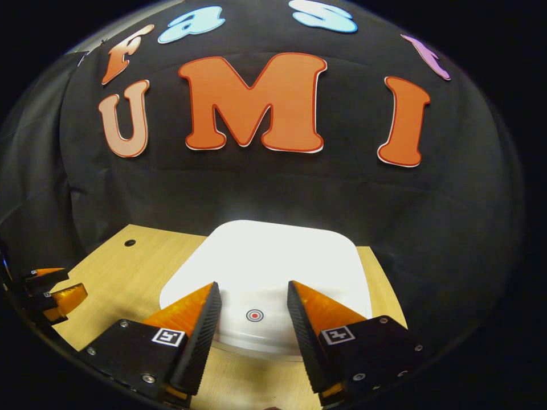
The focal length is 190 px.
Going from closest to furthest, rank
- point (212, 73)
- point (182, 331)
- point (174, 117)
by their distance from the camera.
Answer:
1. point (182, 331)
2. point (212, 73)
3. point (174, 117)

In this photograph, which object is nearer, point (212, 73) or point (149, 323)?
point (149, 323)

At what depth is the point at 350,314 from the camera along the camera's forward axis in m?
0.088

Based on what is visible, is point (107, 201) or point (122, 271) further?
point (107, 201)

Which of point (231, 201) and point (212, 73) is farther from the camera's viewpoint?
point (231, 201)

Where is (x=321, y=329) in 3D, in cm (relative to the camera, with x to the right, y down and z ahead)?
(2.9, 7.6, 7.5)

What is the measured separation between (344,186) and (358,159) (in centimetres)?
9.4

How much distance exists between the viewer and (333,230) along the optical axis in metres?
0.572

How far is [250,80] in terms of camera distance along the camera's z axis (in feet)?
1.065

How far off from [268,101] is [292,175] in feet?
0.722

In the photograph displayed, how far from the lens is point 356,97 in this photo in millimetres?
325

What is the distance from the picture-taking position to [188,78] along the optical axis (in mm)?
317

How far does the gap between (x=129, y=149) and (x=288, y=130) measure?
1.693 feet

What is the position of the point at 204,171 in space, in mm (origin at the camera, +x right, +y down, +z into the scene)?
(-194, -109, 483)

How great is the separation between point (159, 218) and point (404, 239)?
0.950 metres

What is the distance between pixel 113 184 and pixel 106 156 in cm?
14.3

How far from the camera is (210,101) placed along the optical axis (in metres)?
0.359

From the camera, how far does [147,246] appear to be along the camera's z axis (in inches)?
21.77

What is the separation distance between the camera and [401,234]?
0.537 metres

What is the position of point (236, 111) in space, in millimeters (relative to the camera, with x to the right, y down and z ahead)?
(-79, -251, 374)

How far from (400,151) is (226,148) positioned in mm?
466

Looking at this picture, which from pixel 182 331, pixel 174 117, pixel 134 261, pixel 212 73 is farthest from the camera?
pixel 134 261

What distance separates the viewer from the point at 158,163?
47.5 cm
